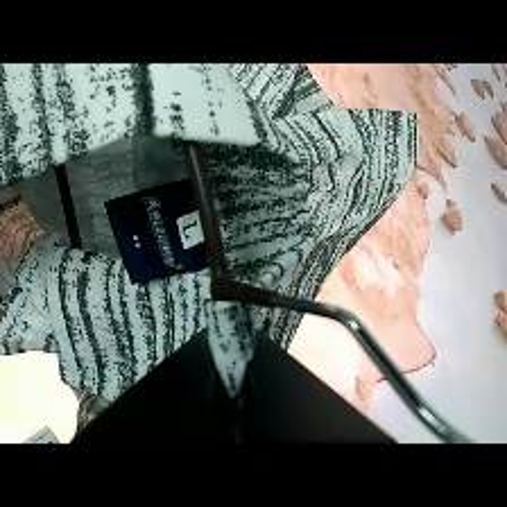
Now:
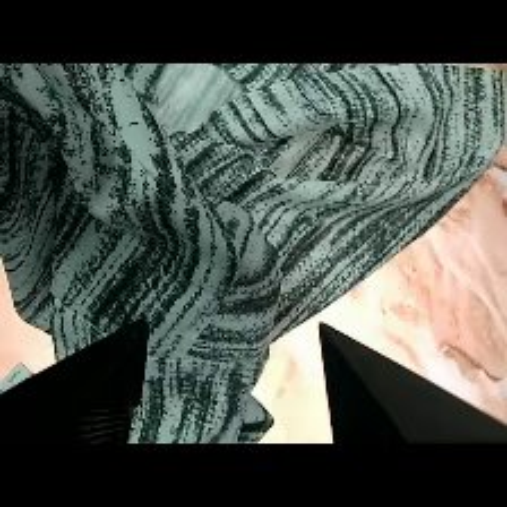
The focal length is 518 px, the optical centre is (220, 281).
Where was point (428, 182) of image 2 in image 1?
[359, 207]
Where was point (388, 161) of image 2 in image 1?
[327, 191]
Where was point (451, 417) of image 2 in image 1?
on the gripper
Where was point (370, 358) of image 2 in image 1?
on the gripper
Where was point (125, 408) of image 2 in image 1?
on the gripper
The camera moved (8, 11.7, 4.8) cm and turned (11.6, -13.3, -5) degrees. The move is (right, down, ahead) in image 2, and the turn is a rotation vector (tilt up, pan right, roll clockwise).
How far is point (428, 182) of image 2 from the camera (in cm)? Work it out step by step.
Same point in image 1: (359, 207)
Lens distortion: small
With the camera's turn undone = (359, 207) rotated by (-11.6, 13.3, 5) degrees = (500, 330)
Disparity in y = 330 - 182 = 148 px
Pixels from centre = 330 - 281 = 49 px
Depth = (focal length * move down - pixels from centre * move ahead) / disparity = (518 * 11.7 - 49 * 4.8) / 148 = (6060.6 - 235.2) / 148 = 5825.4 / 148 = 39.4 cm
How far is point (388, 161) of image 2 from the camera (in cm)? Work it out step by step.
Same point in image 1: (327, 191)
Lens distortion: small
With the camera's turn undone = (327, 191) rotated by (-11.6, 13.3, 5) degrees = (463, 310)
Disparity in y = 310 - 161 = 149 px
Pixels from centre = 310 - 281 = 29 px
Depth = (focal length * move down - pixels from centre * move ahead) / disparity = (518 * 11.7 - 29 * 4.8) / 149 = (6060.6 - 139.2) / 149 = 5921.4 / 149 = 39.7 cm
